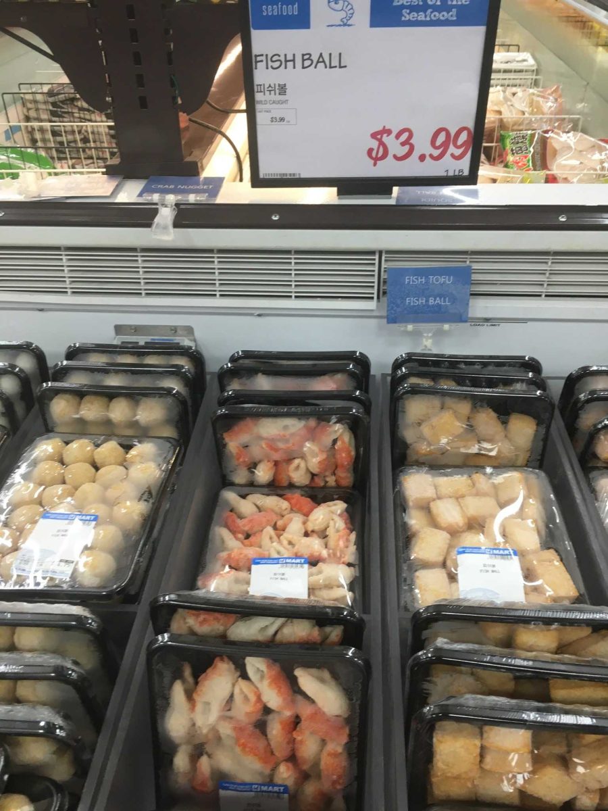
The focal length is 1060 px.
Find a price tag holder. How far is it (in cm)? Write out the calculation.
Location: (428, 295)
Edge pixels: (386, 297), (470, 292)
Span in the image = √((470 − 386)² + (297 − 292)²) = 84 px
True span ≈ 7.8 cm
Distance = focal length × true span / span in the image = 1060 × 7.8 / 84 = 98.4 cm
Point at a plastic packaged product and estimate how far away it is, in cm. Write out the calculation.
Location: (255, 620)
Edge pixels: (150, 611), (362, 628)
Span in the image = √((362 − 150)² + (628 − 611)²) = 213 px
True span ≈ 15.8 cm
Distance = focal length × true span / span in the image = 1060 × 15.8 / 213 = 78.6 cm
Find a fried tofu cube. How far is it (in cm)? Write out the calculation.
Location: (550, 782)
Edge pixels: (528, 774), (578, 793)
Span in the image = √((578 − 528)² + (793 − 774)²) = 53 px
True span ≈ 3.6 cm
Distance = focal length × true span / span in the image = 1060 × 3.6 / 53 = 72.0 cm
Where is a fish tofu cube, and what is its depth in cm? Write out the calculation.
Location: (457, 749)
Edge pixels: (452, 721), (459, 777)
Span in the image = √((459 − 452)² + (777 − 721)²) = 56 px
True span ≈ 3.9 cm
Distance = focal length × true span / span in the image = 1060 × 3.9 / 56 = 73.8 cm
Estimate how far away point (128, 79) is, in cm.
94.4
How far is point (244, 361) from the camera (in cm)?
103.1
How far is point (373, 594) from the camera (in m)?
0.861
